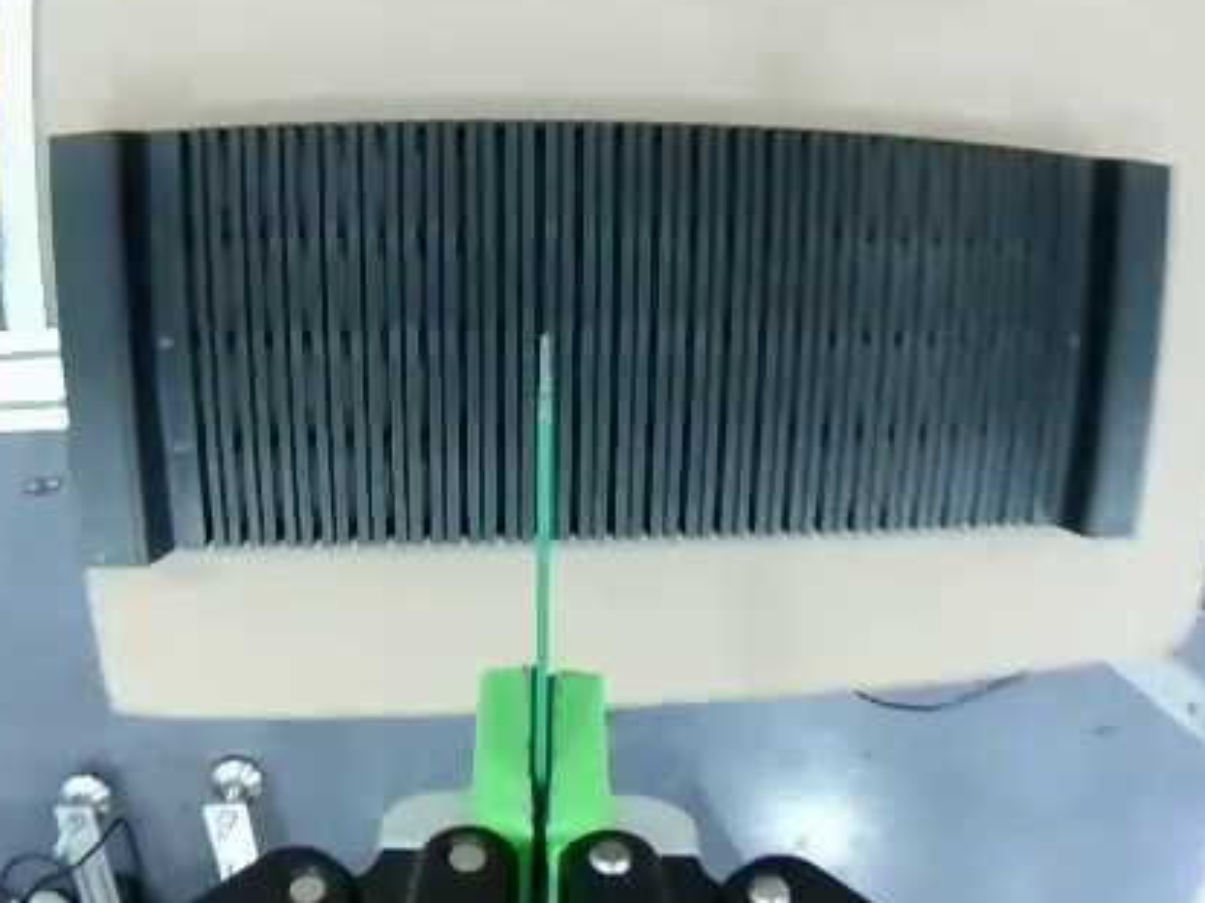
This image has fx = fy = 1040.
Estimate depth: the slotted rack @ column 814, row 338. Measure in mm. 432 mm.
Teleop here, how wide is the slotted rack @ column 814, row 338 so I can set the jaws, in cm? 17.5 cm.
